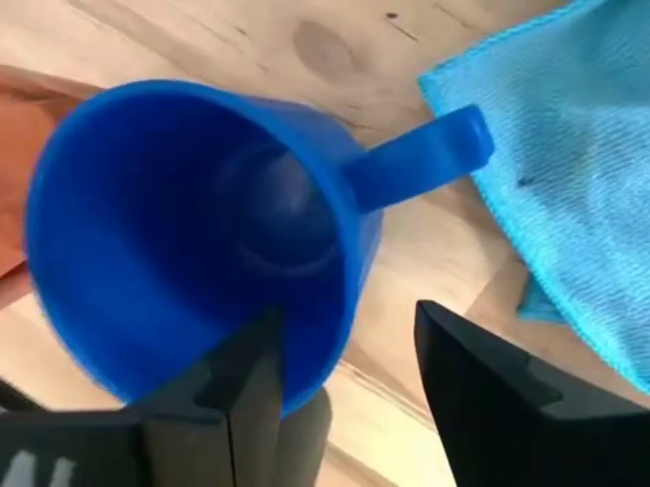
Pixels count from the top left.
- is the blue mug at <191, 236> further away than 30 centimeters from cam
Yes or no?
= no
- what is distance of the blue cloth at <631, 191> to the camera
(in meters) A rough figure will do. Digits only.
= 0.15
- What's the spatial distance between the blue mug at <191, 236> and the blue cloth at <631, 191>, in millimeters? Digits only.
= 156
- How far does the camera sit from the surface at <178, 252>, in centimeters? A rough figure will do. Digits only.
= 16
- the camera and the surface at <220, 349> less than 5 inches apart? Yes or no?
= yes
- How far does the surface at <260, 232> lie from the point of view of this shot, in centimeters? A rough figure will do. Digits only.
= 19
